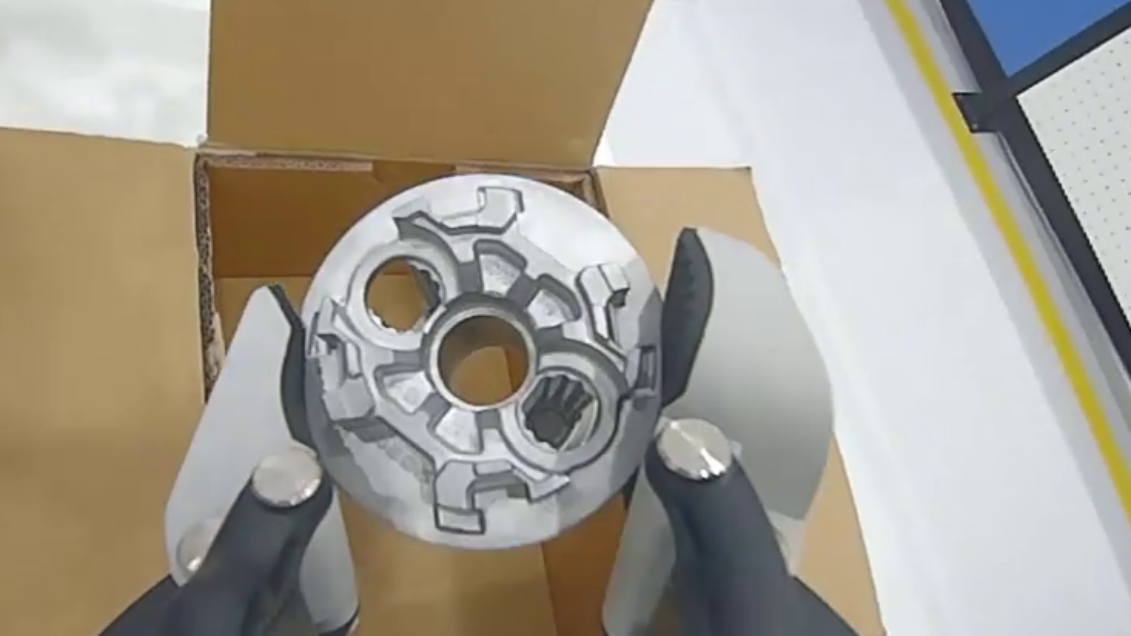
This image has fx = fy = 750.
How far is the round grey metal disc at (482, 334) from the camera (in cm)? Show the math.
Real size ≈ 6.1 cm
Opposite edges: (482, 174), (482, 547)
Apparent size = 547 - 174 = 373 px
Distance = focal length · real size / apparent size = 750 · 6.1 / 373 = 12.3 cm
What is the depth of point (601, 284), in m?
0.126
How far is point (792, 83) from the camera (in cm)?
182.8
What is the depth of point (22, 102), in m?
0.498
